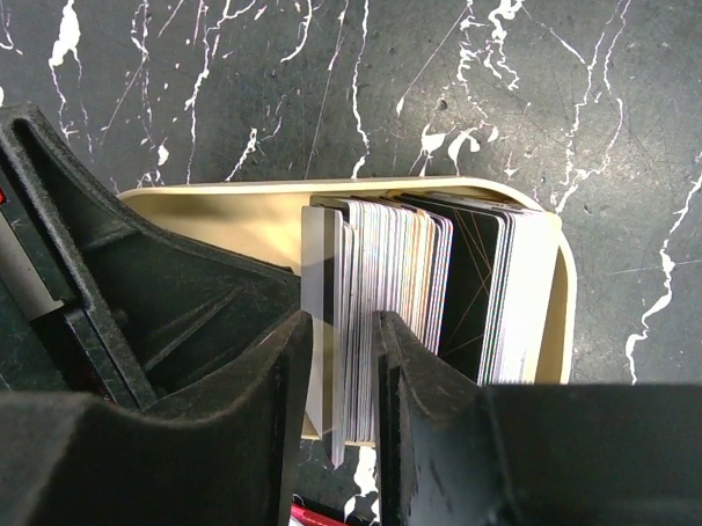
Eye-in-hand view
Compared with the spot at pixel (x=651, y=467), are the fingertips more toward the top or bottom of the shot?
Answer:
top
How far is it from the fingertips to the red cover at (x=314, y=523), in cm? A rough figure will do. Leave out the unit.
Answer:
15
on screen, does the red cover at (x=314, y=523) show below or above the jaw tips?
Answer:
below
